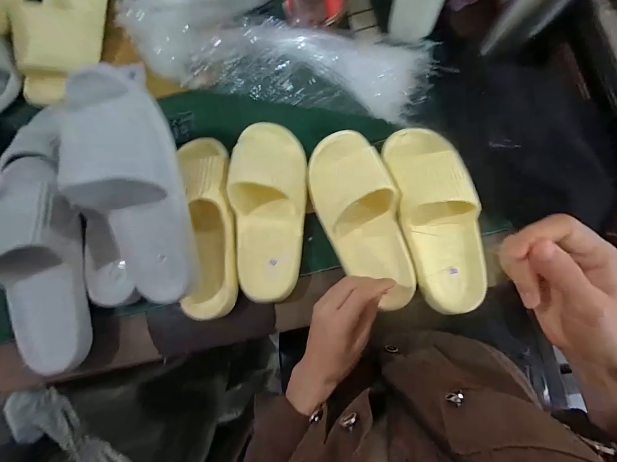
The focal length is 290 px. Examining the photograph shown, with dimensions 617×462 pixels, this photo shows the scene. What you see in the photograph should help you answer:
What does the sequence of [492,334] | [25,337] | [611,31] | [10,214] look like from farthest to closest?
[492,334] > [10,214] > [25,337] > [611,31]

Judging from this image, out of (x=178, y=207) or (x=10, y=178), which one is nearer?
(x=178, y=207)

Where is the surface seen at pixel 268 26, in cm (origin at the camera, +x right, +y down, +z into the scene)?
(-6.4, -32.6, 46.8)

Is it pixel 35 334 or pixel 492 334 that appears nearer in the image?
pixel 35 334

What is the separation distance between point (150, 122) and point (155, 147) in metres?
0.030

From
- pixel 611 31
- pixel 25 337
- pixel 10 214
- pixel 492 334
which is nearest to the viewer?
pixel 611 31

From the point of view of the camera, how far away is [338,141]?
0.408 meters

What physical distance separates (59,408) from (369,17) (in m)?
0.777

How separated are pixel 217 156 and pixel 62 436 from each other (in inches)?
18.82

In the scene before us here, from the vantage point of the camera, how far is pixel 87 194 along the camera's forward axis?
31.6 centimetres

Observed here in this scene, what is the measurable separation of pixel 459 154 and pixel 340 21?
0.941ft

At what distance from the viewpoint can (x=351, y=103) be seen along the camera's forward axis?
0.440 m

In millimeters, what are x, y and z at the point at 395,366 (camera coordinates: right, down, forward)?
(108, 170, 368)

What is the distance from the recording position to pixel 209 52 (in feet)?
1.481

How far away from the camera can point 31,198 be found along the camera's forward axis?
1.426 ft

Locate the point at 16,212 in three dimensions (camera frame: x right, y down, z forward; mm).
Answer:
(-440, -27, 444)

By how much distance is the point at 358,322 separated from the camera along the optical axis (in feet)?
1.000

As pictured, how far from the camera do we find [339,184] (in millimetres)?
405

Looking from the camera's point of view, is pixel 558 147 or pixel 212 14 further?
pixel 212 14

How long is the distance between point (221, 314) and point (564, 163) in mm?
463

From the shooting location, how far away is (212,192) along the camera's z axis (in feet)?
1.255

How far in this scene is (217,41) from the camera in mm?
453

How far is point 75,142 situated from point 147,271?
16.2 centimetres
